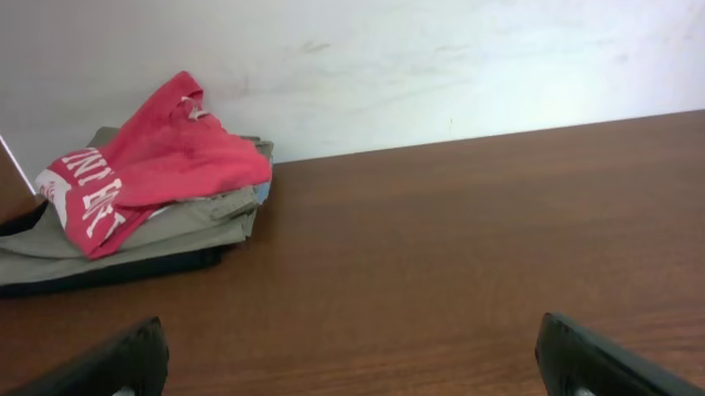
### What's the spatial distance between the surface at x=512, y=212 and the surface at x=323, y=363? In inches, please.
~10.6 inches.

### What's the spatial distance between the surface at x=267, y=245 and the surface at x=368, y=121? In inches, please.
~10.7 inches.

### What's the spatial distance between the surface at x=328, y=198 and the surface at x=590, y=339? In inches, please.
~17.6 inches.

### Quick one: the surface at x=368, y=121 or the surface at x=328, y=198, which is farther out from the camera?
The surface at x=368, y=121.

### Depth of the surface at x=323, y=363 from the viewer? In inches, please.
~11.4 inches.

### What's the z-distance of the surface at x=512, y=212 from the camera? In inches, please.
~16.9 inches.

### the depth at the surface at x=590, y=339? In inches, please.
~3.0 inches.

